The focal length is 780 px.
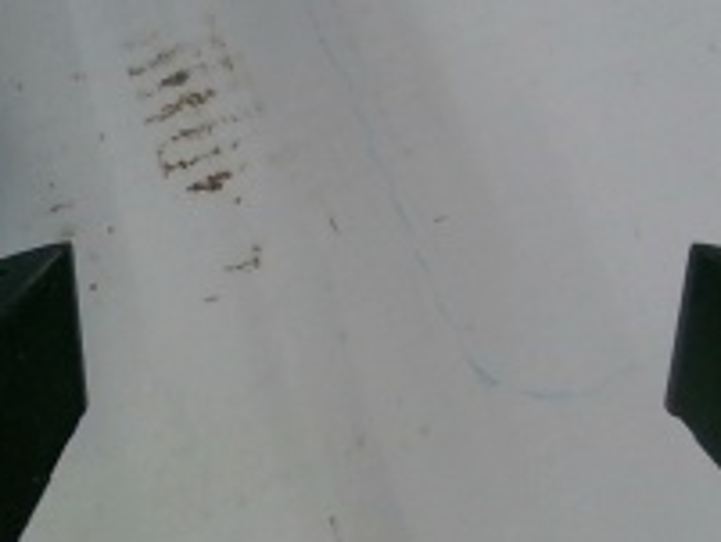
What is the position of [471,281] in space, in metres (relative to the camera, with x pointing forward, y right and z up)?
(0.286, 0.040, -0.004)

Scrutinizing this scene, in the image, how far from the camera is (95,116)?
286 millimetres

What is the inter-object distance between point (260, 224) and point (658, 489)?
0.165 metres

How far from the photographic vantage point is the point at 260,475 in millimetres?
258

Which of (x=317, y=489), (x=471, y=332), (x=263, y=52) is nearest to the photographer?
(x=317, y=489)

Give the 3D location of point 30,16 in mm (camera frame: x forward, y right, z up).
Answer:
(294, -130, 100)

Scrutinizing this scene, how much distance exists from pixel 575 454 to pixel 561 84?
14.2 centimetres

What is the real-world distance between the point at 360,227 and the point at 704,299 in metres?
0.195

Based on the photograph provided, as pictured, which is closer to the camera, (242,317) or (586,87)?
(242,317)

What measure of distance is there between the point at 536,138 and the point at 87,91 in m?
0.173

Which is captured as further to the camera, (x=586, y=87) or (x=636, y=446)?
(x=586, y=87)

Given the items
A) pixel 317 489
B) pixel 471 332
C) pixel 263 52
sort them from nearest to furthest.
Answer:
1. pixel 317 489
2. pixel 471 332
3. pixel 263 52

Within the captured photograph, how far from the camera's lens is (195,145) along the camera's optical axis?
0.942 ft

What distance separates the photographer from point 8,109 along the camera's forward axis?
28.2 cm

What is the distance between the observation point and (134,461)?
25.4cm

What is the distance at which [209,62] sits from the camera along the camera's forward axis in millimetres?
297

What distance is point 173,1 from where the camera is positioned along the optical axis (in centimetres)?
30.3

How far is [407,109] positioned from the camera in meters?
0.302

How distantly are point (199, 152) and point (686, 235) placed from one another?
0.609 ft

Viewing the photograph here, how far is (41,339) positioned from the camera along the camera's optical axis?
3.40 inches

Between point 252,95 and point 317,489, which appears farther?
point 252,95

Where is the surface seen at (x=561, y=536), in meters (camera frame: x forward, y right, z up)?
(0.265, 0.066, -0.087)

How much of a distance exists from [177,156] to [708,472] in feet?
0.713
